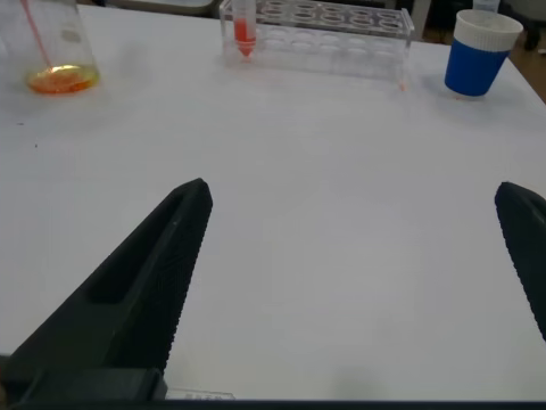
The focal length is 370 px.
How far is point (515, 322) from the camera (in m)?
0.255
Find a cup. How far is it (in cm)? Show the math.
Pixel: (486, 33)
Edges: (451, 49), (505, 59)
Span in the image = sqrt((505 - 451)^2 + (59 - 49)^2) = 55 px
Real span: about 6.4 cm
Distance from the camera = focal length * real span / span in the image = 370 * 6.4 / 55 = 43.1 cm
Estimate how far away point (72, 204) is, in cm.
29.5
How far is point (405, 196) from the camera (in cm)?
33.9
